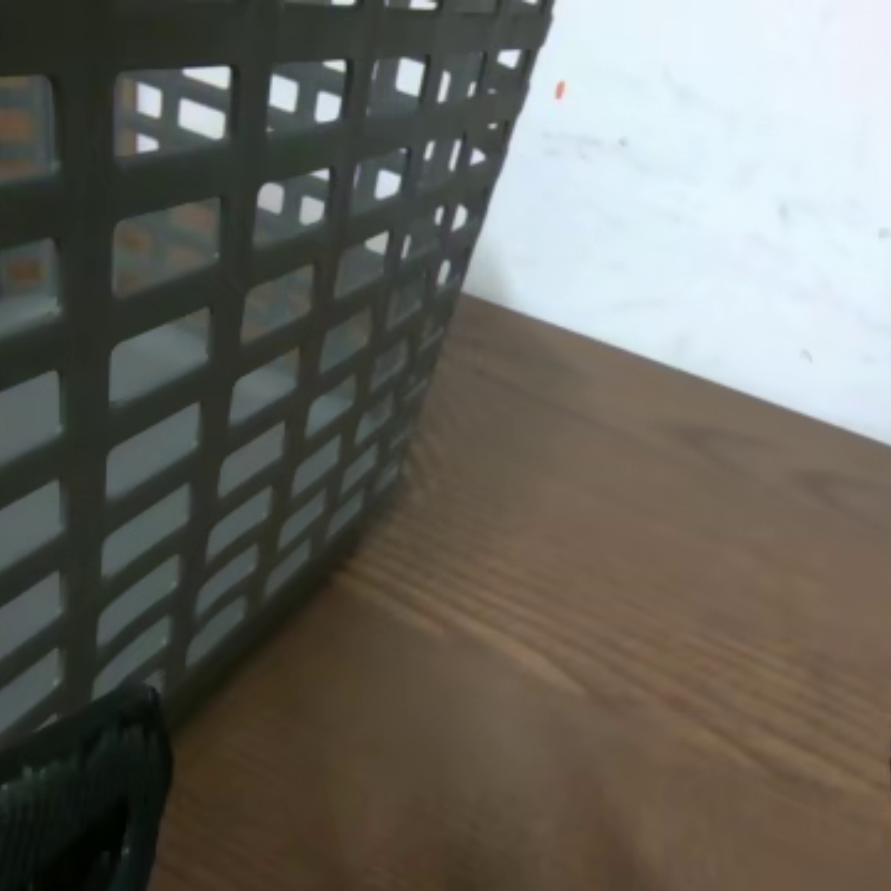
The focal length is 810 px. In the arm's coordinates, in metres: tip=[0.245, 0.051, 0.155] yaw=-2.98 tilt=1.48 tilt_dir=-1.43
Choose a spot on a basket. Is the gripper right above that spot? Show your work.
Basket: at (107, 211)
Where the gripper would land: below the image
Offset right in the image ≈ -0.074 m
Offset up in the image ≈ 0.059 m
Image right, in the arm's axes = (cos(yaw), sin(yaw)) = (cos(-2.98), sin(-2.98)) = (-0.987, -0.161)
Image up, in the arm's axes = (-sin(yaw), cos(yaw)) = (0.161, -0.987)
Move = offset right * image right + offset up * image up = -0.074 * (-0.987, -0.161) + 0.059 * (0.161, -0.987) = (0.083, -0.046) m
Target = tip + move = (0.245, 0.051) + (0.083, -0.046) = (0.328, 0.005) m
Length of the move = sqrt(0.083^2 + (-0.046)^2) = 0.095 m
Lined up (within 0.02 m)? 0.095 >= 0.02, so no
